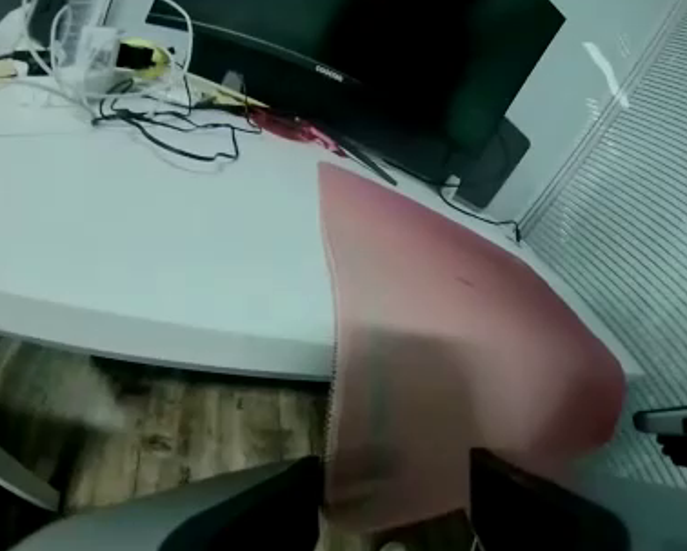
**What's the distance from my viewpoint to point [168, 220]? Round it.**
The depth is 13 cm.

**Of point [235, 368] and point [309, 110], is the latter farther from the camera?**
Yep

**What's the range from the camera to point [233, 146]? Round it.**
Maybe 27 cm.

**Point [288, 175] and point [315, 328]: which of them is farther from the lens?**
point [288, 175]

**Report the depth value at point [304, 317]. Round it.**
Somewhere near 12 cm.

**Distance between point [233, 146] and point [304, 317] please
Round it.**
My estimate is 23 cm.

